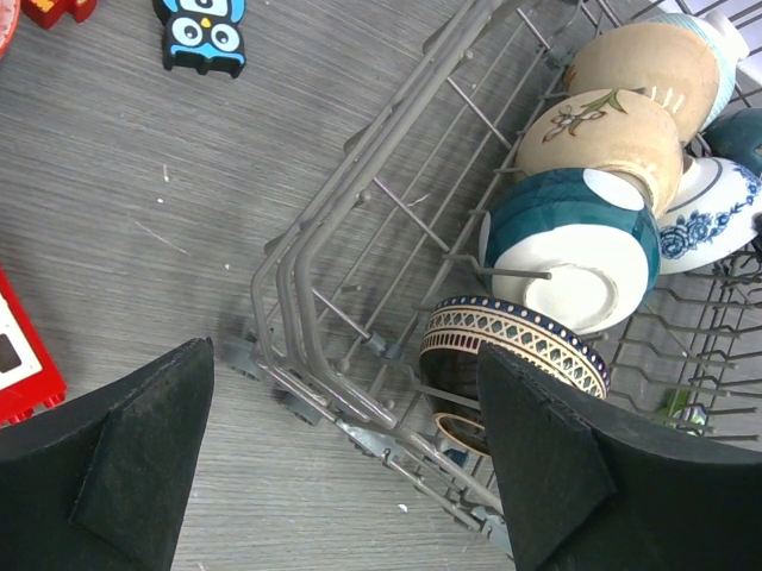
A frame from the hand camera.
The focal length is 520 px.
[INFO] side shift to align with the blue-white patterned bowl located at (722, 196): Right by 27.8 centimeters.
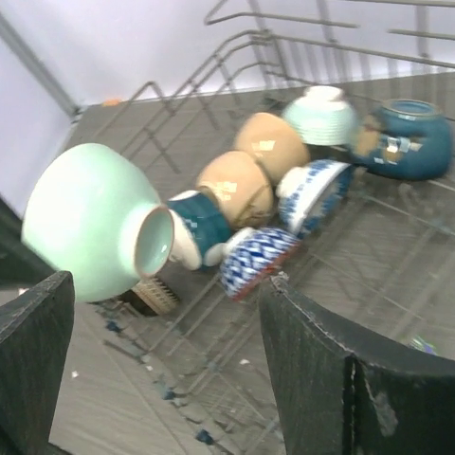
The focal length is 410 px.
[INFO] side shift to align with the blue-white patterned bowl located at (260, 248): Right by 10.4 centimeters.
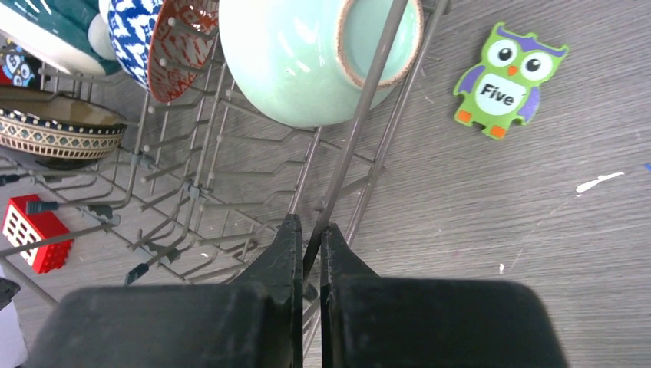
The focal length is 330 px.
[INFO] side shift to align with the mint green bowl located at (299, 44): Left by 0.6 centimeters.
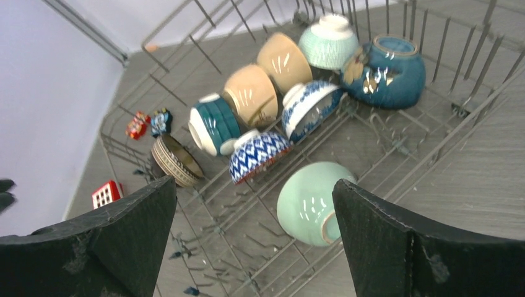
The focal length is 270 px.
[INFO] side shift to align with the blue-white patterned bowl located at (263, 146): Right by 1.0 centimeters.
